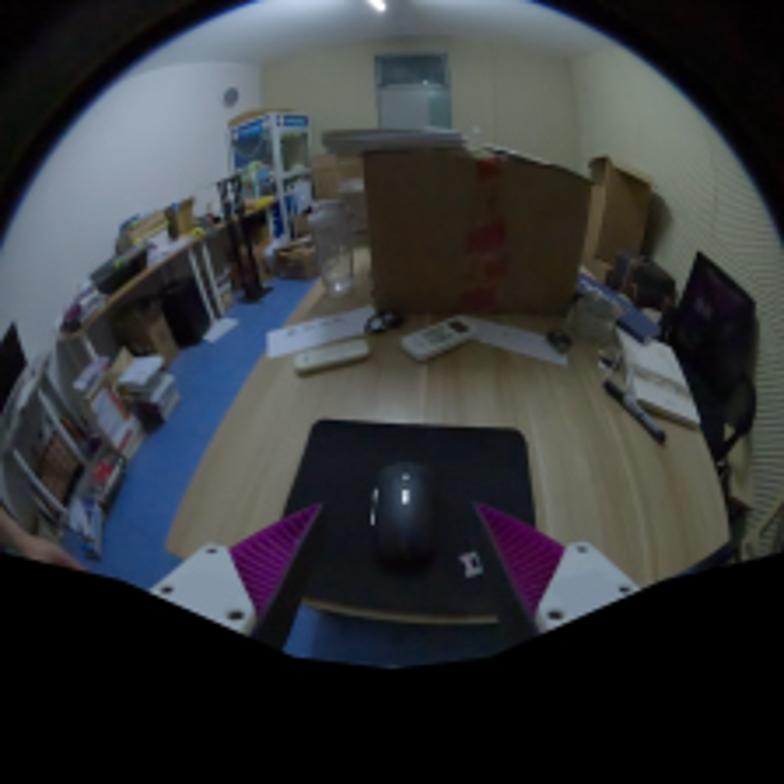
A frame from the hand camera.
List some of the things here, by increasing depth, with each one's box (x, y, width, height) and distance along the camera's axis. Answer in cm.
black mouse pad: [287, 420, 249, 203], 22.9 cm
black computer mouse: [371, 462, 67, 108], 24.7 cm
black marker pen: [606, 378, 59, 66], 36.1 cm
cardboard box: [364, 150, 228, 165], 45.1 cm
white remote control: [294, 340, 77, 34], 46.7 cm
white remote control: [402, 315, 74, 45], 46.9 cm
white paper sheet: [466, 318, 101, 50], 49.6 cm
white paper sheet: [266, 308, 108, 49], 55.8 cm
cardboard box: [112, 301, 66, 67], 146.0 cm
cardboard box: [164, 200, 28, 38], 162.9 cm
cardboard box: [276, 238, 42, 42], 253.2 cm

